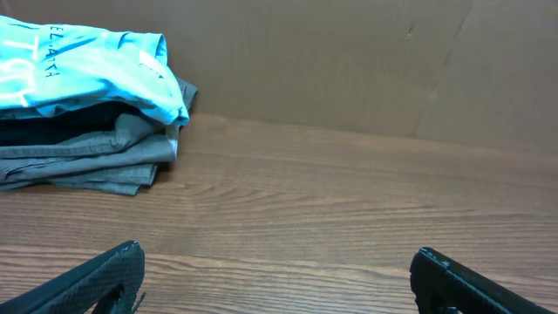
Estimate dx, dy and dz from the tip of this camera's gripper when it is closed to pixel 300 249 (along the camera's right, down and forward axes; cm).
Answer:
(2.4, 7.0, 22.4)

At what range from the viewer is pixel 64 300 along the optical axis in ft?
0.202

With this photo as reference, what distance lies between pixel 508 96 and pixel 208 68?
64.3cm

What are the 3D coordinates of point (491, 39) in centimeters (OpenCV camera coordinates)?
(41.3, -23.1, 54.8)

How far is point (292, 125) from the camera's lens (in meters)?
0.616

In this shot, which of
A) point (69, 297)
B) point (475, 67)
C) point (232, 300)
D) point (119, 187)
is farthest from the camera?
point (475, 67)

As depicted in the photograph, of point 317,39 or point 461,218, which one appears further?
point 317,39

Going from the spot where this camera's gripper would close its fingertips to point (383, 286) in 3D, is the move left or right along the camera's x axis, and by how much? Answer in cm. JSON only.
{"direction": "right", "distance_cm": 10.8}

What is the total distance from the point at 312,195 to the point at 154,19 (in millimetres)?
412

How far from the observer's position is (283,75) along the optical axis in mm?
564

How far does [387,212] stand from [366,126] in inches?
11.01

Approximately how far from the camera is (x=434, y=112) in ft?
2.053

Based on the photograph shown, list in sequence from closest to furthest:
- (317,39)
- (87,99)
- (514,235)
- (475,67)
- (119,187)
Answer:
(87,99), (119,187), (514,235), (317,39), (475,67)

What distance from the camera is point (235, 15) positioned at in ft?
1.644

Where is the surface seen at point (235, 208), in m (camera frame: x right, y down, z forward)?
(-0.057, 0.065, 0.365)

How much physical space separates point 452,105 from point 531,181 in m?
0.208

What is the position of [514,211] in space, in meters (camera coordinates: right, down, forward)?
(0.378, 0.087, 0.451)

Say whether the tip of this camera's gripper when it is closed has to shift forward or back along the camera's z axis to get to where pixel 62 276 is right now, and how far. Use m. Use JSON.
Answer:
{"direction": "back", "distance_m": 0.028}

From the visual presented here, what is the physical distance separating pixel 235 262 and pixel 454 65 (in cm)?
57.2

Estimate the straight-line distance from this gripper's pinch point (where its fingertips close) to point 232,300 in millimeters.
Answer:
192

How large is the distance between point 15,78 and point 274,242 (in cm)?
33.9

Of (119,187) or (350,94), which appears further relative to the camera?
(350,94)

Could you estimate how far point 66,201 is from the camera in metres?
0.331

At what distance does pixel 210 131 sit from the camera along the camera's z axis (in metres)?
0.537

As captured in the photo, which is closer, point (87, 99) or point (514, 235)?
point (87, 99)

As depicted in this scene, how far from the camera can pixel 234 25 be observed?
20.12 inches

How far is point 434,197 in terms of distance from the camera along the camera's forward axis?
1.484ft
